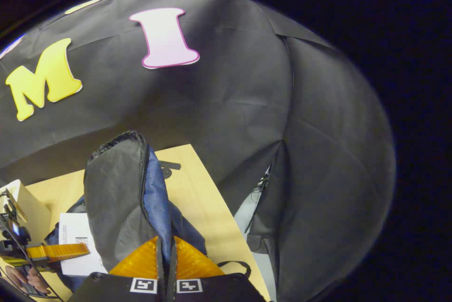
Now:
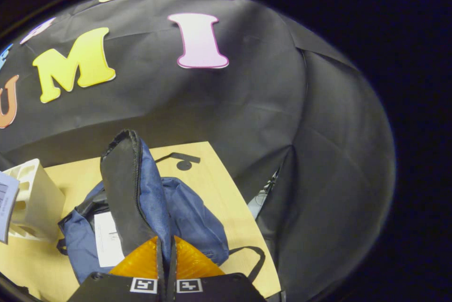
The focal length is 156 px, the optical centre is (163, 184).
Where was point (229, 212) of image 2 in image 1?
[210, 223]
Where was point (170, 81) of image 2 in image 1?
[138, 85]
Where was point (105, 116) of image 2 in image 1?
[78, 130]
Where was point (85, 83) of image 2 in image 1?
[55, 97]
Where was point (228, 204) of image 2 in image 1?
[209, 215]
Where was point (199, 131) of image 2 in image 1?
[178, 135]
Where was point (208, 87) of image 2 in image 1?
[181, 87]
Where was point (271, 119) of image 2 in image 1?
[256, 114]
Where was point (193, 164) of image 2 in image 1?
[173, 171]
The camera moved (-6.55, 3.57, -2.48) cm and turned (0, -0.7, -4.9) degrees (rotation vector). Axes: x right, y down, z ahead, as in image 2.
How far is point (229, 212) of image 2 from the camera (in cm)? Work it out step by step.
In image 1: (210, 223)
Lens distortion: too large to triangulate
Estimated depth ≈ 39.8 cm
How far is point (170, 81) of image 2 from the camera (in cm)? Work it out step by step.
In image 1: (138, 85)
Lens distortion: too large to triangulate
Estimated depth ≈ 41.0 cm
